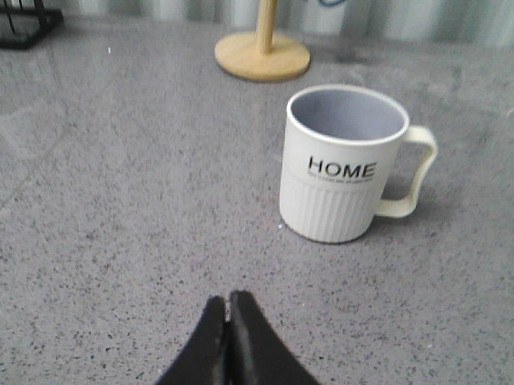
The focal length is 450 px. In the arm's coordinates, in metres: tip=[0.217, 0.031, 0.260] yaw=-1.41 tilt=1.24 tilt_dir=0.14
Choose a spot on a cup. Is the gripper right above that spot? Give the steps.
Cup: pixel (347, 131)
Where the gripper would land: below the image
Offset right in the image ≈ 0.097 m
Offset up in the image ≈ 0.246 m
Image right, in the arm's axes = (cos(yaw), sin(yaw)) = (cos(-1.41), sin(-1.41)) = (0.160, -0.987)
Image up, in the arm's axes = (-sin(yaw), cos(yaw)) = (0.987, 0.160)
Move = offset right × image right + offset up × image up = 0.097 × (0.160, -0.987) + 0.246 × (0.987, 0.160) = (0.258, -0.056) m
Goal = tip + move = (0.217, 0.031) + (0.258, -0.056) = (0.475, -0.025) m
Distance to move = √(0.258² + (-0.056)²) = 0.264 m
Lined up (within 0.02 m)? 0.264 ≥ 0.02, so no
